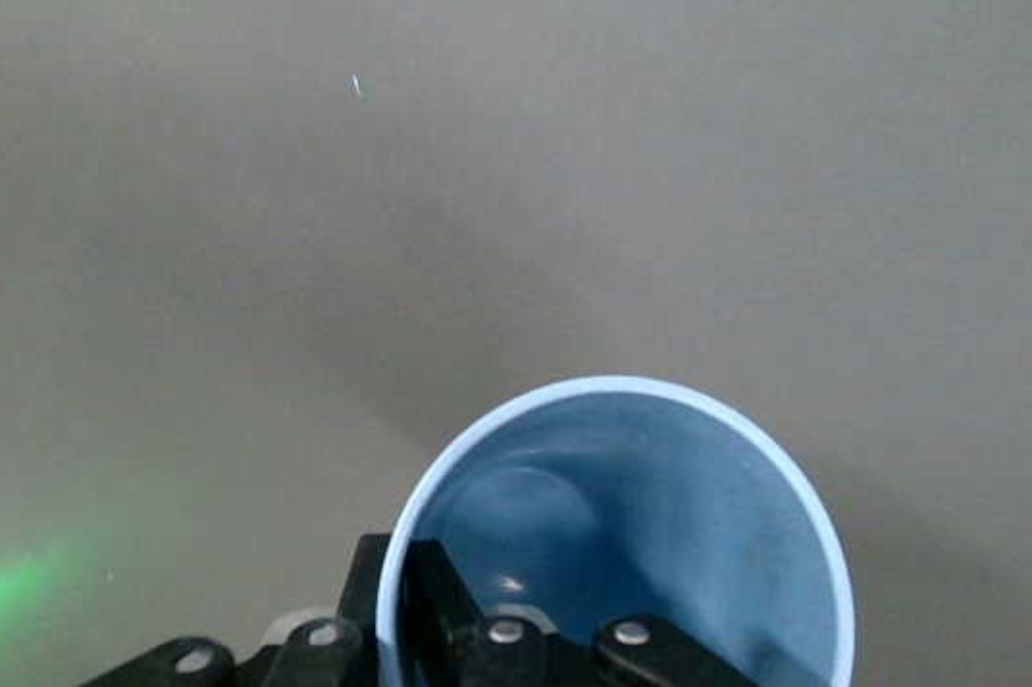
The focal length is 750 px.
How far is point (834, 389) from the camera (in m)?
0.260
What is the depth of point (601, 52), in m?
0.273
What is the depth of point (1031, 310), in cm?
23.0
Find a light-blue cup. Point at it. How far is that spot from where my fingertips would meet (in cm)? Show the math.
Where the fingertips would meet: at (411, 611), depth ≈ 16.4 cm
Light-blue cup: at (603, 499), depth ≈ 20.8 cm
Forward = object depth - fingertip depth = 20.8 - 16.4 = 4.4 cm
Right of the fingertips ≈ 5.1 cm
Down from the fingertips ≈ -1.5 cm
Straight-line distance = √(forward² + right² + down²) = √(4.4² + 5.1² + (-1.5)²) = 6.9 cm
